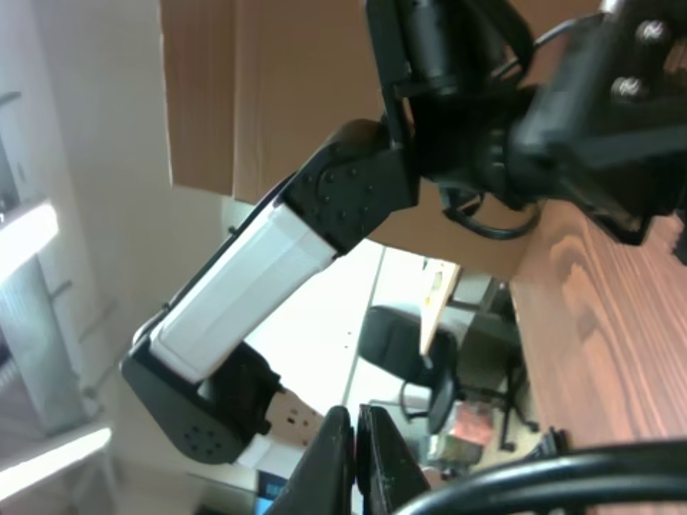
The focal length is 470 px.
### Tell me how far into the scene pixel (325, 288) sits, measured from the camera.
roughly 2.9 m

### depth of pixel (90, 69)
roughly 2.3 m

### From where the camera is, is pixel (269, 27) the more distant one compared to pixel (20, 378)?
no

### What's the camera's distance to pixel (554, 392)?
roughly 0.6 m

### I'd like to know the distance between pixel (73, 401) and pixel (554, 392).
roughly 3.3 m

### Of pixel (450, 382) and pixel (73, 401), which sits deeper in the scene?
pixel (73, 401)

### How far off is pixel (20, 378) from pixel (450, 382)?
roughly 2.4 m

